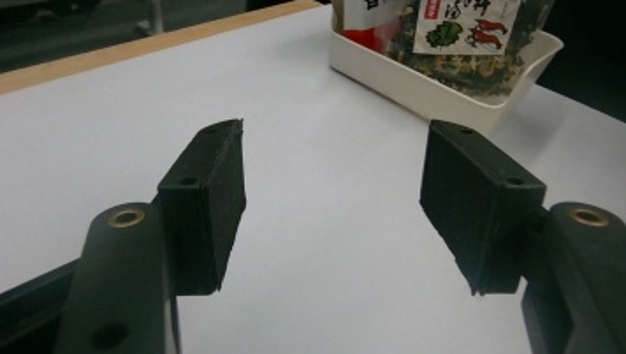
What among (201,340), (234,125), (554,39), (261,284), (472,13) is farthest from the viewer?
(554,39)

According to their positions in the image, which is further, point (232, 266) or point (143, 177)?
point (143, 177)

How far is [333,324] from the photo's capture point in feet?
0.786

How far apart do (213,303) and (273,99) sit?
24.2 centimetres

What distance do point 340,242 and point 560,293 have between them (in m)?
0.222

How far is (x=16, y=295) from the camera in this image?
2.59 inches

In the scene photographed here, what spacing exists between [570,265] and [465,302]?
0.223 meters

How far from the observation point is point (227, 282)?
0.819 feet

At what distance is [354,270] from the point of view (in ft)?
0.891

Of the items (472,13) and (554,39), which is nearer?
(472,13)

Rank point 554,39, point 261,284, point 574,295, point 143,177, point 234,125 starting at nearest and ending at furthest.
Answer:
point 574,295
point 234,125
point 261,284
point 143,177
point 554,39

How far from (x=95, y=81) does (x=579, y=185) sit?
505 millimetres

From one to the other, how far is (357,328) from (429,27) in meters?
0.302

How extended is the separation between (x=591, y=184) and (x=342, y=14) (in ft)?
1.046

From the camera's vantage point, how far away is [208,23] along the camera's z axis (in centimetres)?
57.4

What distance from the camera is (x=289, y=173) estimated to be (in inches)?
13.14

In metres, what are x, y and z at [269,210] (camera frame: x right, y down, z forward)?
(-0.034, 0.026, 0.300)

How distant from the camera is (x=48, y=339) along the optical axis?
66 mm

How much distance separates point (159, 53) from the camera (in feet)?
1.493

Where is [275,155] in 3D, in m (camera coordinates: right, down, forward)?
(-0.035, -0.019, 0.348)

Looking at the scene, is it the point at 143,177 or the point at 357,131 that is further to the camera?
the point at 357,131

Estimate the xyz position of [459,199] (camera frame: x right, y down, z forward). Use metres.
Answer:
(0.036, 0.006, 0.094)

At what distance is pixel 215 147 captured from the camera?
3.69 inches
